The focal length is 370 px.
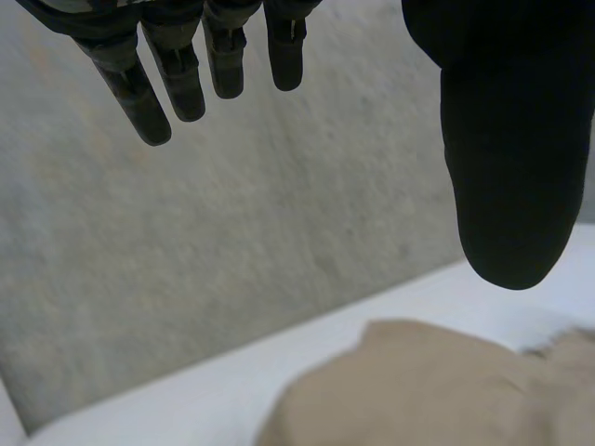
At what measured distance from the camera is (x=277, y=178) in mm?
709

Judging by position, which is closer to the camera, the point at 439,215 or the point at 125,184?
the point at 125,184

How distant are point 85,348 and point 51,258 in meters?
0.17

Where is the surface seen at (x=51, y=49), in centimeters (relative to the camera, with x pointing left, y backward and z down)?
(39.4, -57.8, -28.2)

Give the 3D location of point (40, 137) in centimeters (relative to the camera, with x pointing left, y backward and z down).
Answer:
(41.9, -58.7, -14.3)

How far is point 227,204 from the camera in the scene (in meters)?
0.69

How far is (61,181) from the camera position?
23.73 inches

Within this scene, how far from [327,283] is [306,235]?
113mm

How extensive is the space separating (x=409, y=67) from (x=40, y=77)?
0.68 metres

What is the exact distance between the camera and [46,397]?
0.63 metres

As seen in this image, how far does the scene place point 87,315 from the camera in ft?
2.09

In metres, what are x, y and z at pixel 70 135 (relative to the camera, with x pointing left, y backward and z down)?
(0.378, -0.599, -0.151)

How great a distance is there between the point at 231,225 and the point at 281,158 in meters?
0.16

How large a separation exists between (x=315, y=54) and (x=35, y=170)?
53.6cm

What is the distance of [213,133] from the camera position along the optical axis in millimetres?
667

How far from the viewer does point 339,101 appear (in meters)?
0.73

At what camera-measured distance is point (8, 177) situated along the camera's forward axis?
0.58 metres

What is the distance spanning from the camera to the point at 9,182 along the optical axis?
0.58m

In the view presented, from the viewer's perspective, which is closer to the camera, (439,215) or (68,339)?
(68,339)

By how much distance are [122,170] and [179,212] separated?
11.9 cm
